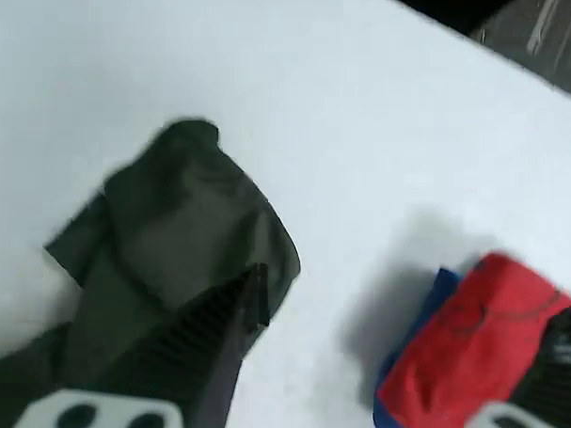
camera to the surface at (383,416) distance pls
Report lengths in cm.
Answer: around 26.5 cm
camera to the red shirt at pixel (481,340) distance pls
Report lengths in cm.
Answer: around 23.4 cm
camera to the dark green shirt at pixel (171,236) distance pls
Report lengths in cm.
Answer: around 27.9 cm
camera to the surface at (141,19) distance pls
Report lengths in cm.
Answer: around 31.6 cm
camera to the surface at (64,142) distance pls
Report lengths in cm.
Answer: around 29.2 cm
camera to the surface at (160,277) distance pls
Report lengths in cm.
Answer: around 27.4 cm
